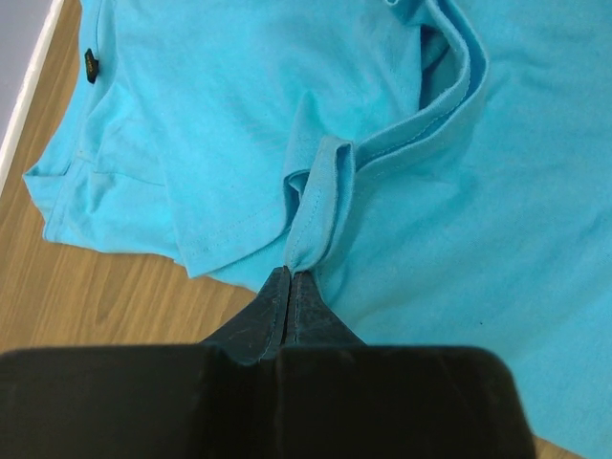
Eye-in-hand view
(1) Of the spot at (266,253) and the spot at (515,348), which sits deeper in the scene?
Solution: It's the spot at (266,253).
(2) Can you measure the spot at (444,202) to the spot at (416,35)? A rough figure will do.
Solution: Best guess: 8 cm.
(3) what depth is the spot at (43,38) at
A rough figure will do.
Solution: Depth: 29 cm.
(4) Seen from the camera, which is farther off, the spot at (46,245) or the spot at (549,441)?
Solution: The spot at (46,245) is the more distant one.
